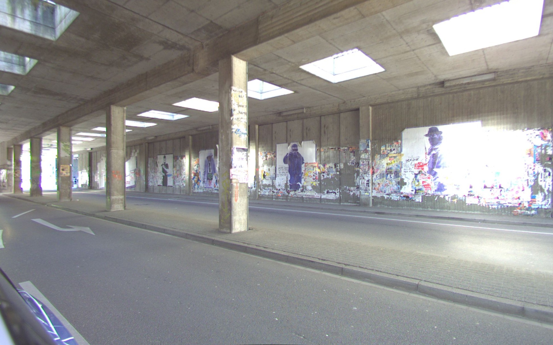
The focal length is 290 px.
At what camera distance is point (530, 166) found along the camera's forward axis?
376 inches

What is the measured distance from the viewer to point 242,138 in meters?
6.85

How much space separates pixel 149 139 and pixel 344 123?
18939mm

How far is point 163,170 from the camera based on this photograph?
2493 cm

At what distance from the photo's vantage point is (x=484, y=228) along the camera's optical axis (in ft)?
26.0

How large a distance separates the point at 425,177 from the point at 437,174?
433mm

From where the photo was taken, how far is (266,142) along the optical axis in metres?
17.2

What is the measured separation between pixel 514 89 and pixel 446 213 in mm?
4699

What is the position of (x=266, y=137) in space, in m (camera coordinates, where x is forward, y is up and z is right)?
(17.19, 1.99, -0.34)

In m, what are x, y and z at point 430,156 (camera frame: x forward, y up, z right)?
(11.44, 0.59, 6.32)

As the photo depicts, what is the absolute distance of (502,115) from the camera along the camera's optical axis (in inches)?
394

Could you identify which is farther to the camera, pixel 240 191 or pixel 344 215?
pixel 344 215

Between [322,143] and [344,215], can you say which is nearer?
[344,215]

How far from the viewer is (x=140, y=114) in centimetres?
1588

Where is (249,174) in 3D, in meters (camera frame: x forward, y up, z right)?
(7.11, -0.07, -0.57)

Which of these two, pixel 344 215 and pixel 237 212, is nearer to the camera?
pixel 237 212

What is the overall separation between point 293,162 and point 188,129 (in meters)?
9.50

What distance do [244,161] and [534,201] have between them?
31.9 ft

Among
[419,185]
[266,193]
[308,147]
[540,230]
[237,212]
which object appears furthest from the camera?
[266,193]

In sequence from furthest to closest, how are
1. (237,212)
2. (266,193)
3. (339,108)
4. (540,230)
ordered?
(266,193) → (339,108) → (540,230) → (237,212)

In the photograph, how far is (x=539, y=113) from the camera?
30.8 ft

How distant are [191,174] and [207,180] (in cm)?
207

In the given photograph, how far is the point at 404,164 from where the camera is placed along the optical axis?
1211 cm
